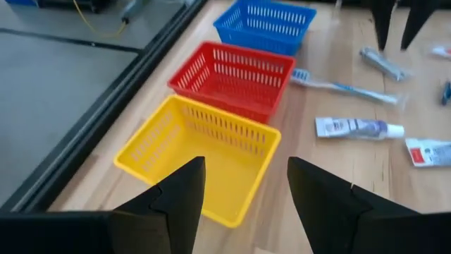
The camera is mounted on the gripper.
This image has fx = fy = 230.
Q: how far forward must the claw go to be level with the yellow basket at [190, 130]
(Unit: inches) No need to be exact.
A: roughly 8 in
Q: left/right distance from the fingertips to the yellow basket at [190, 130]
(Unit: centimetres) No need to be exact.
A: left: 6 cm
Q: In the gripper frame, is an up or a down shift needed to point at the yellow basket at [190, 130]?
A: down
